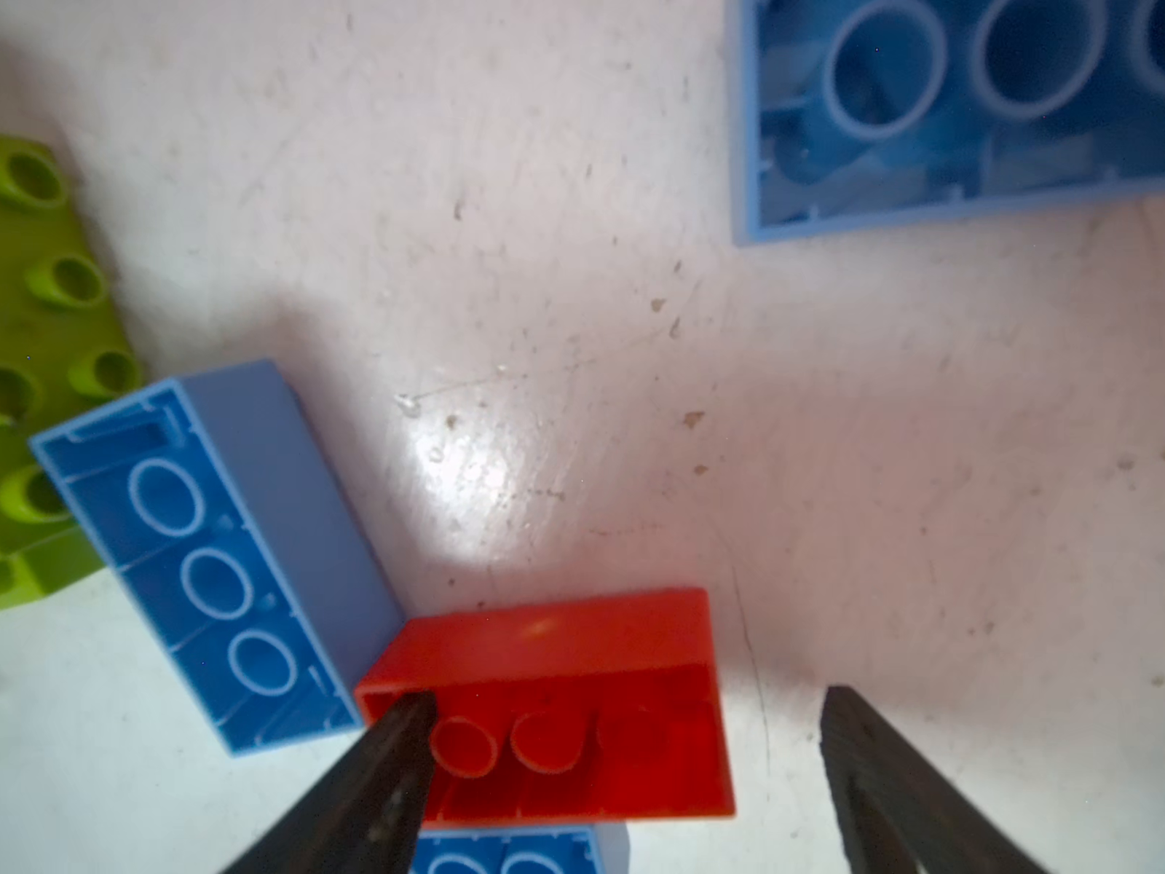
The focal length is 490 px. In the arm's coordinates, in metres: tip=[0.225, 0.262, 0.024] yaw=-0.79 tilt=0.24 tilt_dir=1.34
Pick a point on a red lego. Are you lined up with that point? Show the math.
Red lego: pixel (579, 726)
Spot straight below the gripper: (618, 714)
Gap right in the picture ≈ -0.005 m
Gap up in the picture ≈ 0.006 m (measured in the arm's xy plane; from this camera angle, the point appears below the landing spot)
Picture right, in the arm's axes = (cos(yaw), sin(yaw)) = (cos(-0.79), sin(-0.79)) = (0.704, -0.710)
Picture up, in the arm's axes = (-sin(yaw), cos(yaw)) = (0.710, 0.704)
Move = gap right × picture right + gap up × picture up = -0.005 × (0.704, -0.710) + 0.006 × (0.710, 0.704) = (0.001, 0.008) m
New position = tip + move = (0.225, 0.262) + (0.001, 0.008) = (0.226, 0.270) m
Distance to move = √(0.001² + 0.008²) = 0.008 m
Lined up (within 0.02 m)? 0.008 < 0.02, so yes
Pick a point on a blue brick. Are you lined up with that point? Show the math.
Blue brick: pixel (191, 478)
Spot straight below the gripper: (618, 714)
Gap right in the picture ≈ -0.069 m
Gap up in the picture ≈ 0.046 m
Picture right, in the arm's axes = (cos(yaw), sin(yaw)) = (cos(-0.79), sin(-0.79)) = (0.704, -0.710)
Picture up, in the arm's axes = (-sin(yaw), cos(yaw)) = (0.710, 0.704)
Move = gap right × picture right + gap up × picture up = -0.069 × (0.704, -0.710) + 0.046 × (0.710, 0.704) = (-0.016, 0.081) m
New position = tip + move = (0.225, 0.262) + (-0.016, 0.081) = (0.209, 0.343) m
Distance to move = √((-0.016)² + 0.081²) = 0.083 m
Lined up (within 0.02 m)? 0.083 ≥ 0.02, so no
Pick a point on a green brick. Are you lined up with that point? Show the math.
Green brick: pixel (41, 353)
Spot straight below the gripper: (618, 714)
Gap right in the picture ≈ -0.100 m
Gap up in the picture ≈ 0.064 m
Picture right, in the arm's axes = (cos(yaw), sin(yaw)) = (cos(-0.79), sin(-0.79)) = (0.704, -0.710)
Picture up, in the arm's axes = (-sin(yaw), cos(yaw)) = (0.710, 0.704)
Move = gap right × picture right + gap up × picture up = -0.100 × (0.704, -0.710) + 0.064 × (0.710, 0.704) = (-0.025, 0.116) m
New position = tip + move = (0.225, 0.262) + (-0.025, 0.116) = (0.200, 0.378) m
Distance to move = √((-0.025)² + 0.116²) = 0.119 m
Lined up (within 0.02 m)? 0.119 ≥ 0.02, so no
